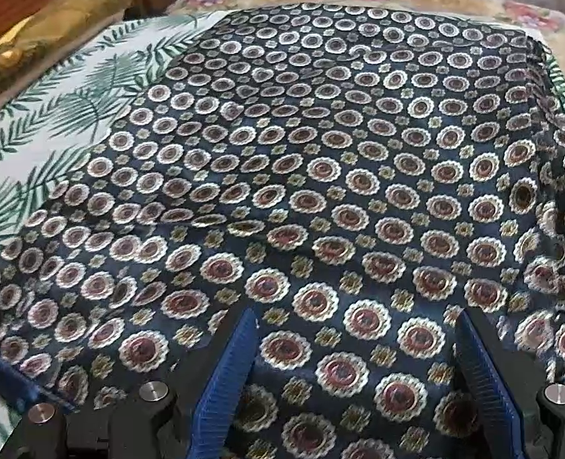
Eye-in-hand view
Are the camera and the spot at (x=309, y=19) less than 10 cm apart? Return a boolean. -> False
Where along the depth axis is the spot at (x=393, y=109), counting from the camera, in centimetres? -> Roughly 21.8 cm from the viewpoint.
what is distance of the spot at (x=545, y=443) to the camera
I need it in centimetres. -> Depth: 5.8 cm.
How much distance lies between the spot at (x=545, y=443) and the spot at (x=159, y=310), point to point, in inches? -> Around 5.1 in, point to point.
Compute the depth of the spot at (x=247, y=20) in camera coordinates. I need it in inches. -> 12.6 in.
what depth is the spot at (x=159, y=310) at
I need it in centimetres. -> Close to 14.7 cm.
